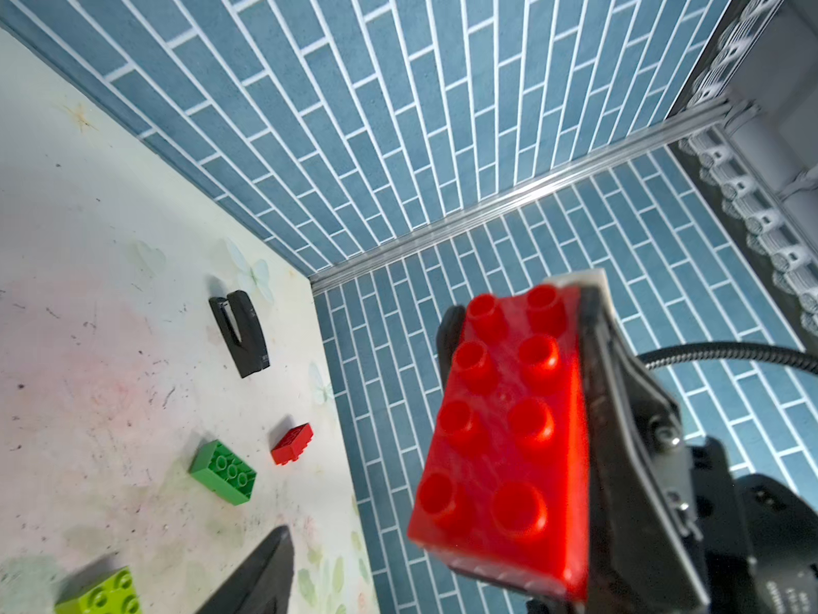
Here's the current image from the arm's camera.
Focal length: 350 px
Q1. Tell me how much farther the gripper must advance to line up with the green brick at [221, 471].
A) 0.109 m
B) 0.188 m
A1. B

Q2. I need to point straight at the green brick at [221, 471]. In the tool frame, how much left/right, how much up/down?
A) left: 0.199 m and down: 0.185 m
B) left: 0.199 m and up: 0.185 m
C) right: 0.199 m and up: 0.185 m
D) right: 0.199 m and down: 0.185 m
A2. A

